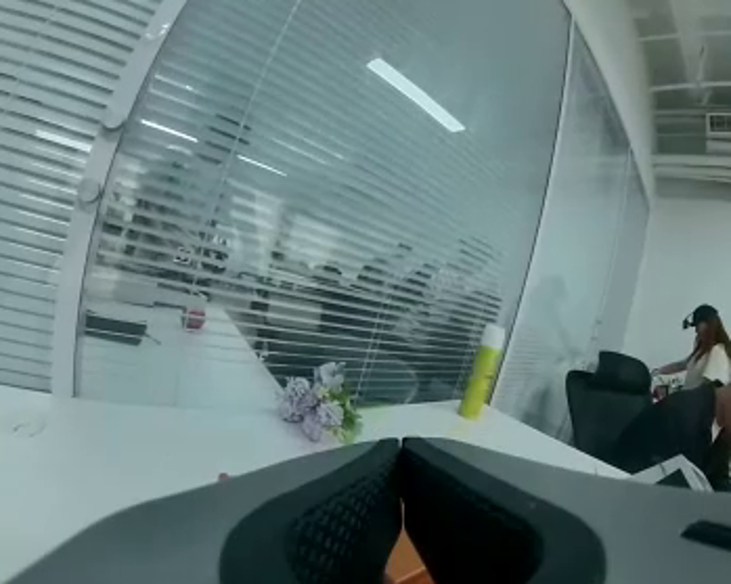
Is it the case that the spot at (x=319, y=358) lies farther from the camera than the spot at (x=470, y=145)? no
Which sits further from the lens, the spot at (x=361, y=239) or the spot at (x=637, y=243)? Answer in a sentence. Given the spot at (x=637, y=243) and the spot at (x=361, y=239), the farther one from the lens is the spot at (x=637, y=243).
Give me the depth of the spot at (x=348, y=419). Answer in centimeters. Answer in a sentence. The estimated depth of the spot at (x=348, y=419) from the camera is 49.7 cm.
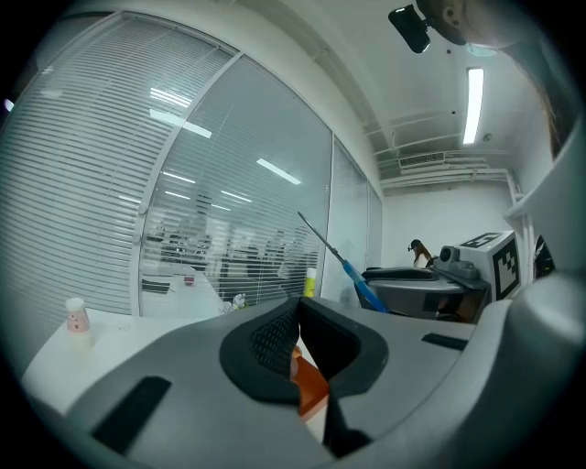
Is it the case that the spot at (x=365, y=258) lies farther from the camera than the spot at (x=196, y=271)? yes
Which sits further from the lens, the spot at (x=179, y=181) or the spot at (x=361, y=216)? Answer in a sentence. Given the spot at (x=361, y=216) and the spot at (x=179, y=181), the farther one from the lens is the spot at (x=361, y=216).
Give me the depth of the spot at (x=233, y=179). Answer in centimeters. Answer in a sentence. The estimated depth of the spot at (x=233, y=179) from the camera is 57.2 cm.
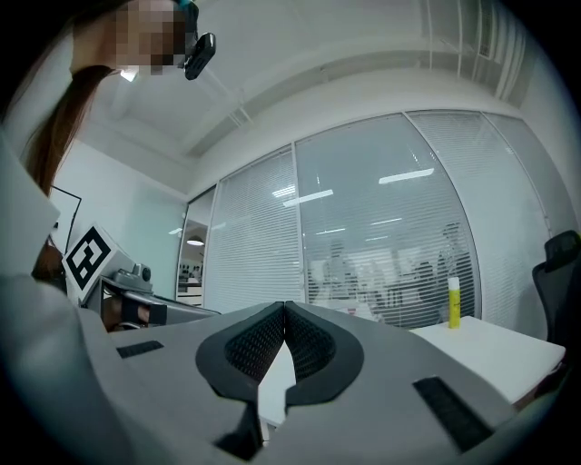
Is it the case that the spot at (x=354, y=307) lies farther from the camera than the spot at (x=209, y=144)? no
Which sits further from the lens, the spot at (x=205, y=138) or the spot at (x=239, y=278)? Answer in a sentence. Given the spot at (x=239, y=278) and the spot at (x=205, y=138), the farther one from the lens is the spot at (x=205, y=138).
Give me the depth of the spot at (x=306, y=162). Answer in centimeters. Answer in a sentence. The estimated depth of the spot at (x=306, y=162) from the camera is 106.3 cm.
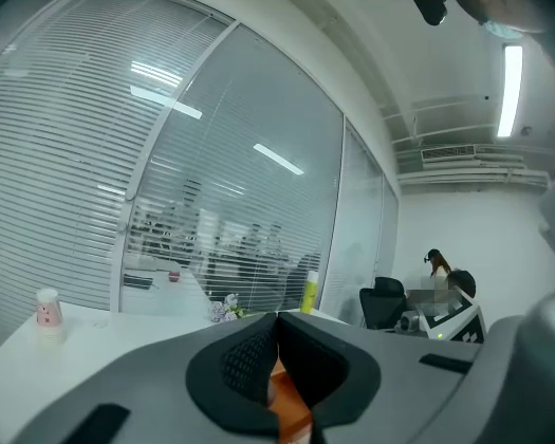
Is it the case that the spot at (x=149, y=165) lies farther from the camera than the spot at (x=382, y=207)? no
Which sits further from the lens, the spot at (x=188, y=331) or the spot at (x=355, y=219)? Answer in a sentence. Given the spot at (x=355, y=219) and the spot at (x=188, y=331), the farther one from the lens is the spot at (x=355, y=219).
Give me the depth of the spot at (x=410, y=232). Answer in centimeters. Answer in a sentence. The estimated depth of the spot at (x=410, y=232) from the camera is 233.9 cm.
